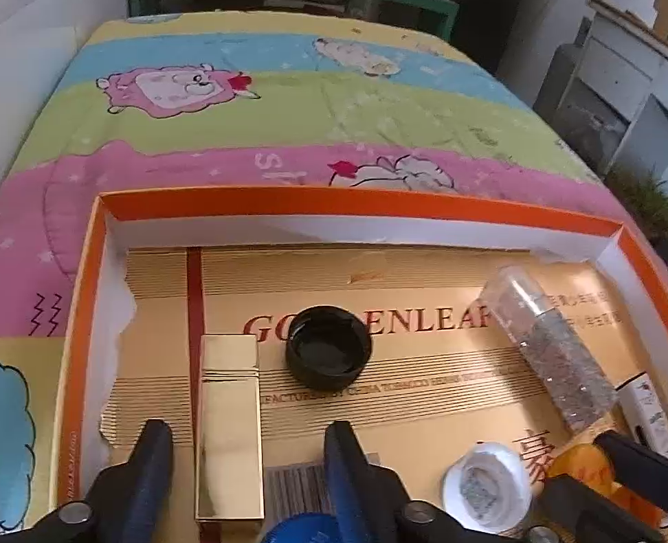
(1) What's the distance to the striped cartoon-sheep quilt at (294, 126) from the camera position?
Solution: 0.270 m
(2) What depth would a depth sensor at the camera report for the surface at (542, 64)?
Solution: 1.870 m
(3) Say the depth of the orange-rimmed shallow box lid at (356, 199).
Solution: 0.178 m
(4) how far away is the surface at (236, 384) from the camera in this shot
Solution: 0.119 m
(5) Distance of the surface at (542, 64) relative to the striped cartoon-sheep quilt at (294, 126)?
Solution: 2.228 m
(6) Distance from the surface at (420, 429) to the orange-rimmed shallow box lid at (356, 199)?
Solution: 0.095 m
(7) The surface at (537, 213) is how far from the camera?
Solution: 0.210 m
